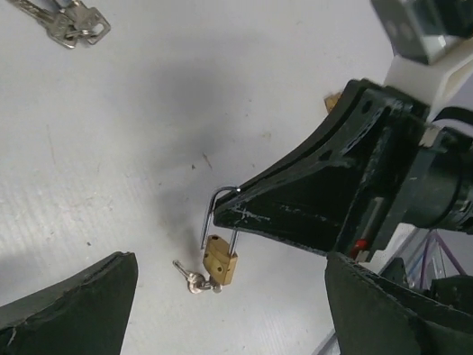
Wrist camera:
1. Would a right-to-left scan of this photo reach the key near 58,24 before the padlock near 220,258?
No
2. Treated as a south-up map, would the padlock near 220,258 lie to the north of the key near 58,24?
Yes
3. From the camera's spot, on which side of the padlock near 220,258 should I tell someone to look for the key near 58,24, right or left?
Left
